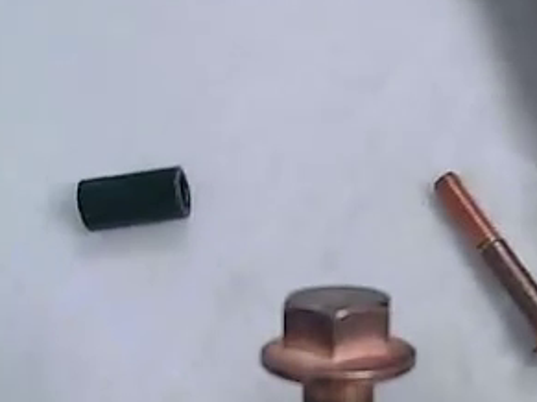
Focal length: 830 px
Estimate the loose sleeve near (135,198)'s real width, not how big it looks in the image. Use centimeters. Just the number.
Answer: 1.7
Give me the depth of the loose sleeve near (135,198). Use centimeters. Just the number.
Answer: 26.7
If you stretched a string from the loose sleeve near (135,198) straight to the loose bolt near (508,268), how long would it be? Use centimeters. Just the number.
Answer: 12.2
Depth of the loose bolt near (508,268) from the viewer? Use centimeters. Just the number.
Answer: 26.7
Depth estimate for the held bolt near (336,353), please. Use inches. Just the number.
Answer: 4.3
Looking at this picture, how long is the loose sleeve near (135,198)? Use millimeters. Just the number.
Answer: 35
